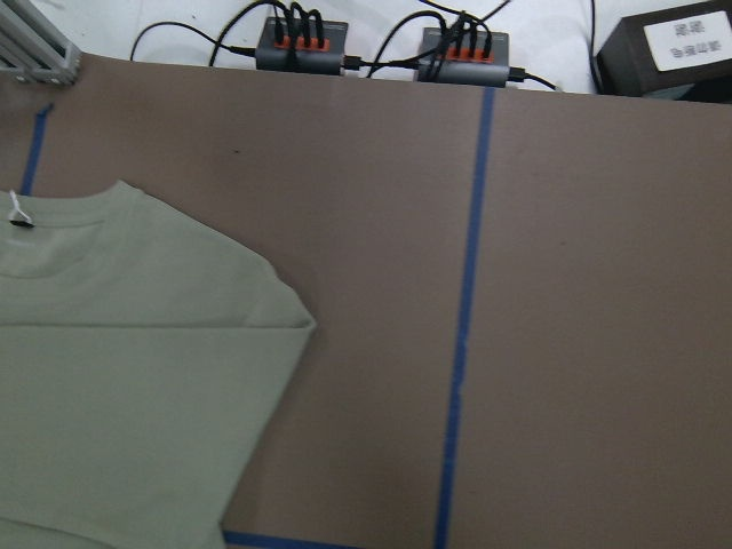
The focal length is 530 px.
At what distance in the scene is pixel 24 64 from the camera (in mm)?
482

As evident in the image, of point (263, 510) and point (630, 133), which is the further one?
point (630, 133)

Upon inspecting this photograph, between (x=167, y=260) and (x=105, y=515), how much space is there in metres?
0.212

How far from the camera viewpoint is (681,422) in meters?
0.421

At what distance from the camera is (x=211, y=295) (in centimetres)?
45.2

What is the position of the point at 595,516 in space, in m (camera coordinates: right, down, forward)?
(0.178, 0.191, 0.413)

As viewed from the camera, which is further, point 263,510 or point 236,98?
point 236,98

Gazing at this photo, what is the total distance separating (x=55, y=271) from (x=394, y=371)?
0.307 meters

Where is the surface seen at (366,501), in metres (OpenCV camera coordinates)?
(-0.001, 0.183, 0.422)

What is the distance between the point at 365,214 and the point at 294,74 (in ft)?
0.480

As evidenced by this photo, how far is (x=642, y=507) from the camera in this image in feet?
1.354

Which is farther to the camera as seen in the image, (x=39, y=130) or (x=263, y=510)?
(x=39, y=130)

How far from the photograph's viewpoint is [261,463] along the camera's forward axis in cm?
43.0

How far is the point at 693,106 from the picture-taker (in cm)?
45.8

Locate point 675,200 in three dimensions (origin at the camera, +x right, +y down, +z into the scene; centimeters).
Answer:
(26.0, -6.1, 44.7)

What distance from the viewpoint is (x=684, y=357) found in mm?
428

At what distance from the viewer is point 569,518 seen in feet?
1.358

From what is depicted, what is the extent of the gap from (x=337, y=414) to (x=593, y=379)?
0.209m

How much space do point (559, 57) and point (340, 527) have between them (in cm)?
48.4

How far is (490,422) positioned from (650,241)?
20.2 cm

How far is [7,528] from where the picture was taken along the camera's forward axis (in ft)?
1.401
